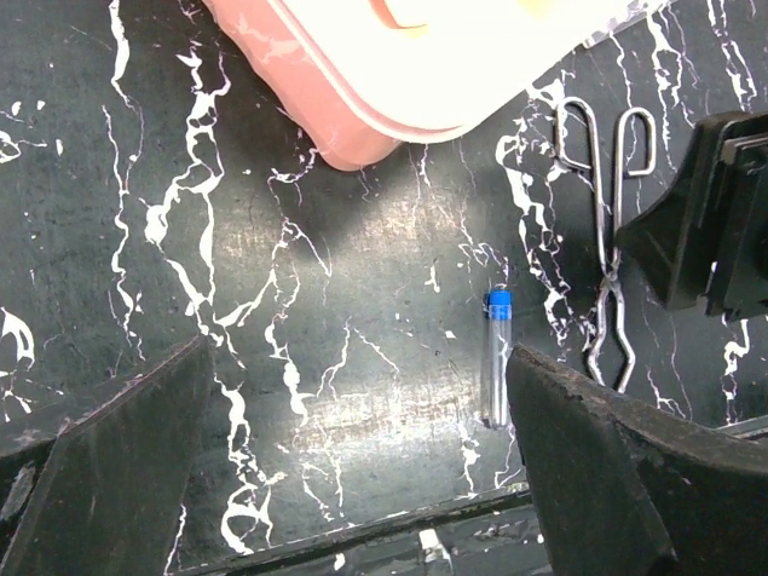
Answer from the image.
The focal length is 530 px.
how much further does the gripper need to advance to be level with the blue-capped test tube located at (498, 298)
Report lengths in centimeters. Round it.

12

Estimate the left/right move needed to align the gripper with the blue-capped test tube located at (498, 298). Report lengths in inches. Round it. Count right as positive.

+3

